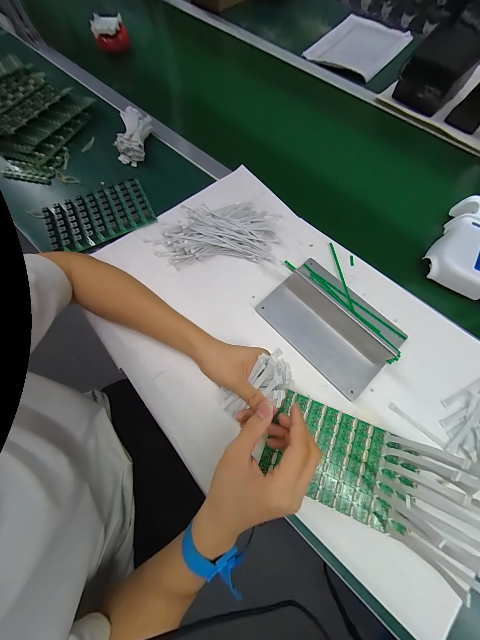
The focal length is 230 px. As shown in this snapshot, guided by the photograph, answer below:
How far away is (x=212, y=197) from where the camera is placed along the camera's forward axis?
1.503ft

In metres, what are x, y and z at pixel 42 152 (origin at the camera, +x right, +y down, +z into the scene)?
(-0.409, -0.347, 0.484)

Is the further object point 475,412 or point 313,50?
point 313,50

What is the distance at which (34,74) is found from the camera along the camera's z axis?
0.521 meters

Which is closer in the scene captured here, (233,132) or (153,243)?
(153,243)

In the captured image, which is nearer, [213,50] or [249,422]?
[249,422]

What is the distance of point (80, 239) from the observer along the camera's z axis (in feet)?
1.370

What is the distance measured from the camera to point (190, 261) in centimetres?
41.0

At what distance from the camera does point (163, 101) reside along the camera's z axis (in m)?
0.686

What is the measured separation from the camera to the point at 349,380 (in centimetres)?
34.1

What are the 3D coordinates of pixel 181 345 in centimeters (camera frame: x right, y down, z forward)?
(-8.1, 3.5, 32.5)

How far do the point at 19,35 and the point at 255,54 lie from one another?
0.628 m

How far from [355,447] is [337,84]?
0.827m

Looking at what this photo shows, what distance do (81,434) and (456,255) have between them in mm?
651

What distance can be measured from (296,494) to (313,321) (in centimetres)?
23.2

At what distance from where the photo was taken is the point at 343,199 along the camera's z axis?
681mm

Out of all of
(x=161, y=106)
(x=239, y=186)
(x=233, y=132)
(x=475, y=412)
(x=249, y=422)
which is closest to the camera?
(x=249, y=422)

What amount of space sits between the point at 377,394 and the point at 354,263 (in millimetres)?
221

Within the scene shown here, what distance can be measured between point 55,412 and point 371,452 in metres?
0.442

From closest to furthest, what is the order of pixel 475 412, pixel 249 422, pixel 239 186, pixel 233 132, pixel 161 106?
pixel 249 422
pixel 475 412
pixel 239 186
pixel 233 132
pixel 161 106

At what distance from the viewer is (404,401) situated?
1.124ft

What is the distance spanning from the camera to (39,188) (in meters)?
0.472

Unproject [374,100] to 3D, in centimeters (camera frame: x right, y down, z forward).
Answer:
(33.1, -54.2, 57.7)
